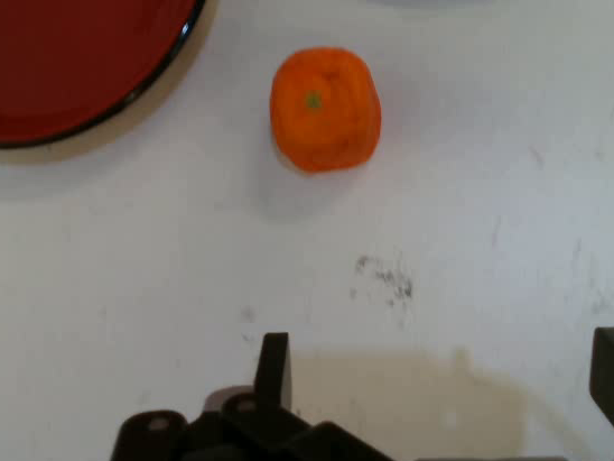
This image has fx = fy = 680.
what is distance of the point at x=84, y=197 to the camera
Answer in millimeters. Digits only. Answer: 417
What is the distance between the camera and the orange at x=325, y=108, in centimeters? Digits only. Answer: 34
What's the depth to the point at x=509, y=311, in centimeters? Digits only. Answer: 36
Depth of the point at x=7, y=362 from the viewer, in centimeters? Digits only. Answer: 41
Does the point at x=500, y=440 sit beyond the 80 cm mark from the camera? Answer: nope
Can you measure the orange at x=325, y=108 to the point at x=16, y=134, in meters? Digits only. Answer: 0.19
